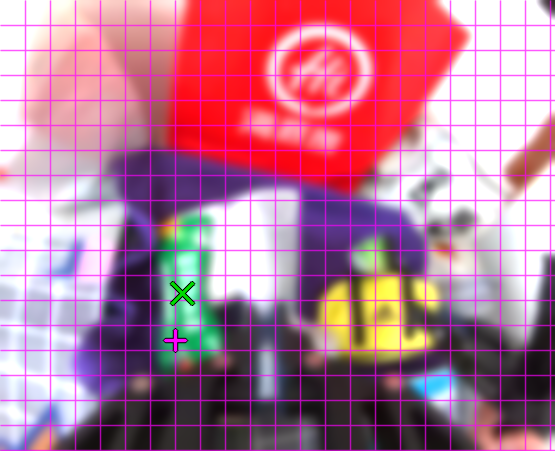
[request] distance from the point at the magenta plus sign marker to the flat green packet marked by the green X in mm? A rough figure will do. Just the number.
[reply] 35
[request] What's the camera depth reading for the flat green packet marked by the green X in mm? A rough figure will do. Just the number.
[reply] 170
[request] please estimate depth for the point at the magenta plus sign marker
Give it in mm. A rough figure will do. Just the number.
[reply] 157
